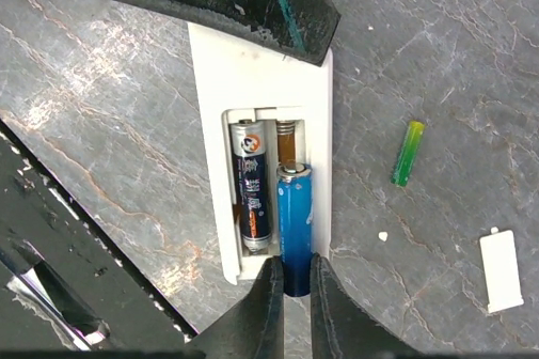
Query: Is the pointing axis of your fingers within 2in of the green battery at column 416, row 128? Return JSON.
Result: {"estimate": false}
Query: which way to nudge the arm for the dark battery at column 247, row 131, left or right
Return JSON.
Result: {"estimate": "left"}
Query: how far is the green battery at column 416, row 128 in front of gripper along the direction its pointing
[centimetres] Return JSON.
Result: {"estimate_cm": 14.6}
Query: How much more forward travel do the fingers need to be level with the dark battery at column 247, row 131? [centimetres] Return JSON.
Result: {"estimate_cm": 1.7}
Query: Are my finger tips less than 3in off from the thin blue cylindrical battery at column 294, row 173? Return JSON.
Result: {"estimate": true}
